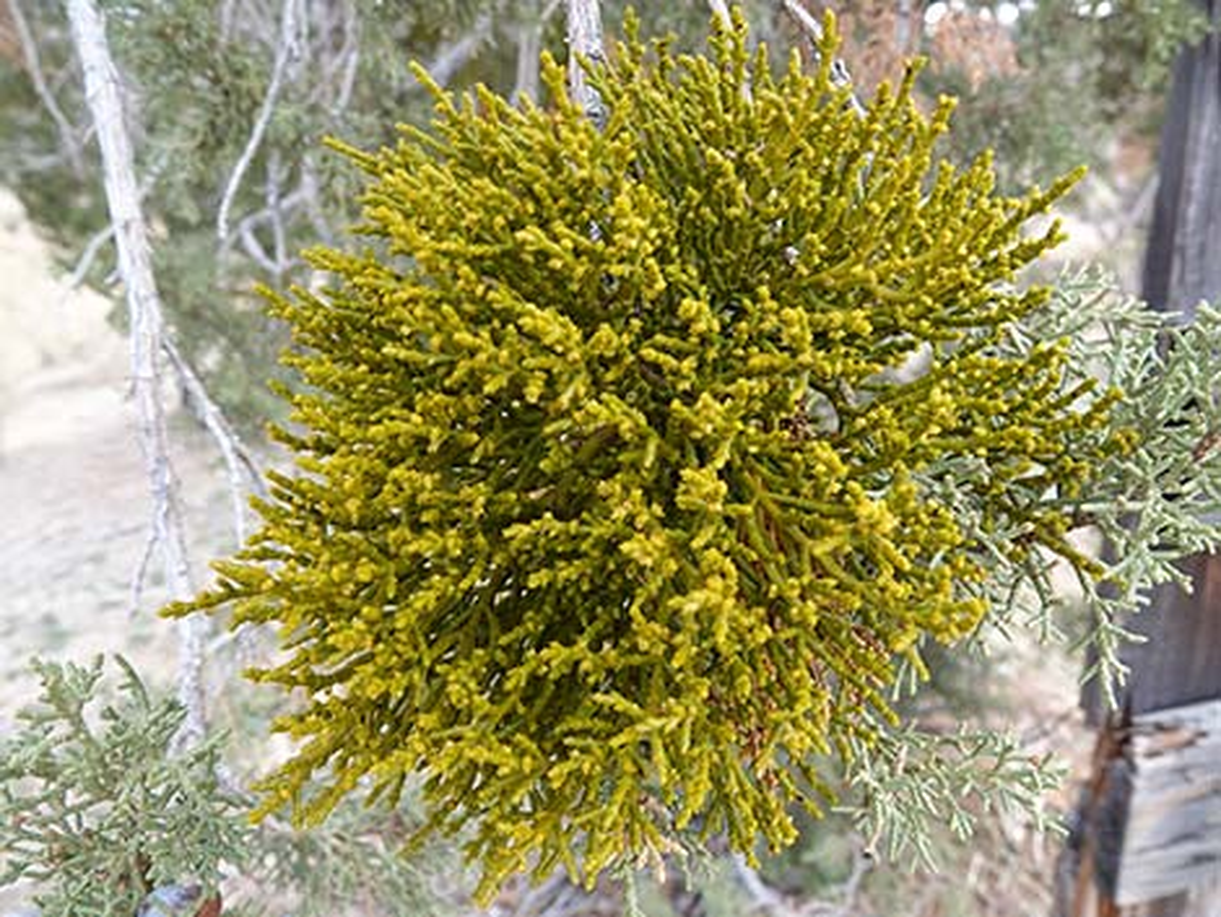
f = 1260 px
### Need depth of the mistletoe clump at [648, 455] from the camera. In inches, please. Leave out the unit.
12.7

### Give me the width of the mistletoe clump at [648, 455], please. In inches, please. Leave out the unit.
10.2

